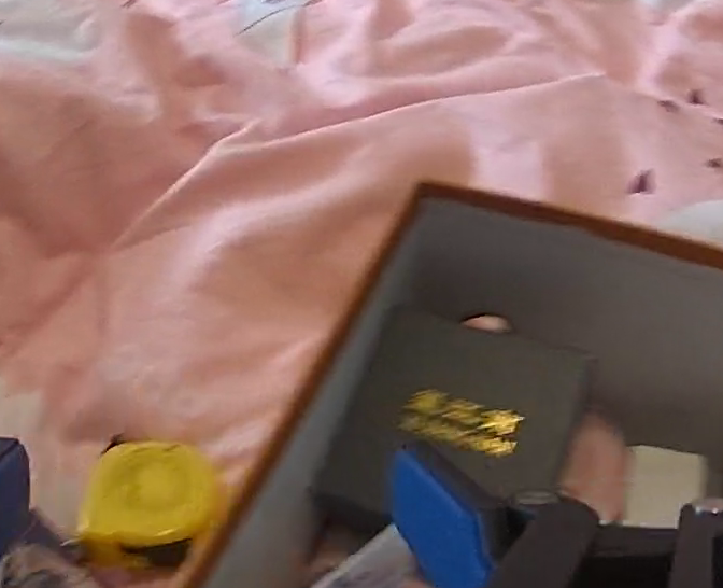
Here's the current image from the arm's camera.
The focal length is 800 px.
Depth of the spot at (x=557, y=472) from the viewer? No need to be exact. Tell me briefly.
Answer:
The spot at (x=557, y=472) is at a depth of 25 centimetres.
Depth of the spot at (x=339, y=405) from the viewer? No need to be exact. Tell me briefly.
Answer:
The spot at (x=339, y=405) is at a depth of 25 centimetres.
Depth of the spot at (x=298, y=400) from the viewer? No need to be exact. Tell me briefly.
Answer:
The spot at (x=298, y=400) is at a depth of 21 centimetres.
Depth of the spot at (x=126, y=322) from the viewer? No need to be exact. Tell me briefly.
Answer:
The spot at (x=126, y=322) is at a depth of 34 centimetres.
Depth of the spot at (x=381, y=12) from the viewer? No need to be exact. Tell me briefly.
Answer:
The spot at (x=381, y=12) is at a depth of 50 centimetres.
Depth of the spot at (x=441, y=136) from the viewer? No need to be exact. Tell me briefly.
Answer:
The spot at (x=441, y=136) is at a depth of 40 centimetres.
